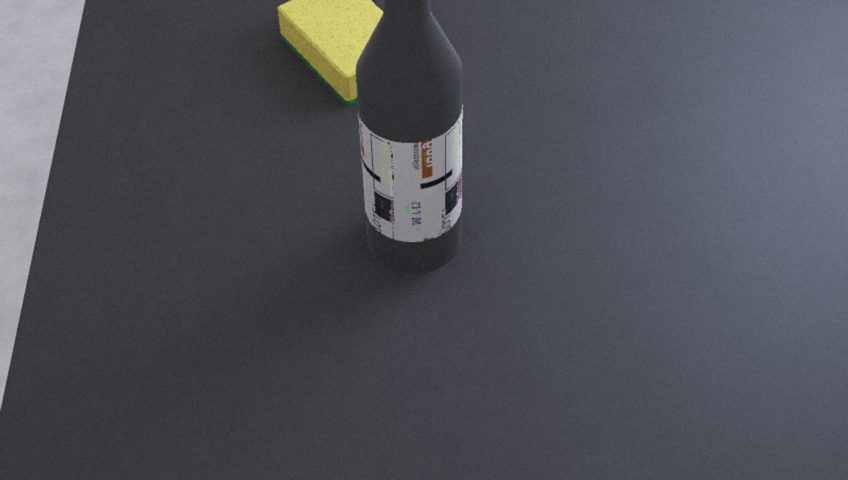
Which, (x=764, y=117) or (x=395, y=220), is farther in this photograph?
(x=764, y=117)

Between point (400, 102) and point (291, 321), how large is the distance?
21.4 centimetres

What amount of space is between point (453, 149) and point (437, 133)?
0.106ft

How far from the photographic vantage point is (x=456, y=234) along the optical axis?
3.650 ft

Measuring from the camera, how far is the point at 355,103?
1.238m

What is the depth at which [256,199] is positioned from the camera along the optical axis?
3.840ft

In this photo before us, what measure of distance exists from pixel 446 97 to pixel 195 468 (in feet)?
1.046

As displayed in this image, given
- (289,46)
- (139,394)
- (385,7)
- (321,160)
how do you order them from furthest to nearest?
(289,46) → (321,160) → (139,394) → (385,7)

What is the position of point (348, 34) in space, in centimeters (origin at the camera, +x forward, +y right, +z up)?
(124.1, -6.7, 18.1)

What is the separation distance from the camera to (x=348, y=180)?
118.2 cm

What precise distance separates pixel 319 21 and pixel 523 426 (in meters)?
0.434

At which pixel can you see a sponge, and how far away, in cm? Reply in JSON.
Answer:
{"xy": [330, 38], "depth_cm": 123.8}

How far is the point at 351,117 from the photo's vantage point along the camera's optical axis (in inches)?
48.41

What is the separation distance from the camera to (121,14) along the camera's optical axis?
4.334 feet

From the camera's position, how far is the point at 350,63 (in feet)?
3.995

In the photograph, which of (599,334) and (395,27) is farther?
(599,334)

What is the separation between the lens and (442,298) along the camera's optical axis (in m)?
1.101

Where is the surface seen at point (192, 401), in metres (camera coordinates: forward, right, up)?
(1.044, -0.171, -0.120)
